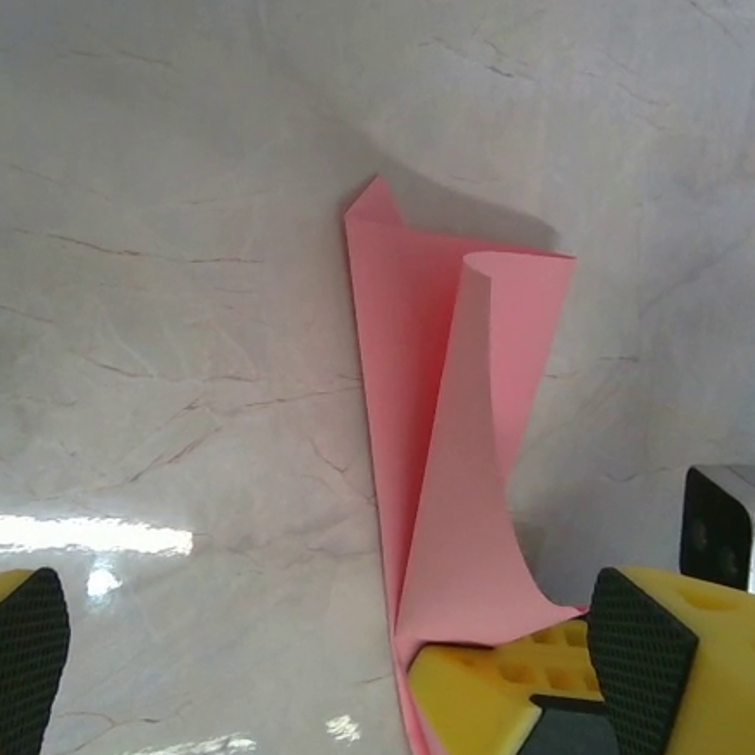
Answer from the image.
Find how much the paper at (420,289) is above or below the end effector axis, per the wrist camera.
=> up 1.0 cm
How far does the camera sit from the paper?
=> 17.2 cm
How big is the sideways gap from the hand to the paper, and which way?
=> right 2.5 cm
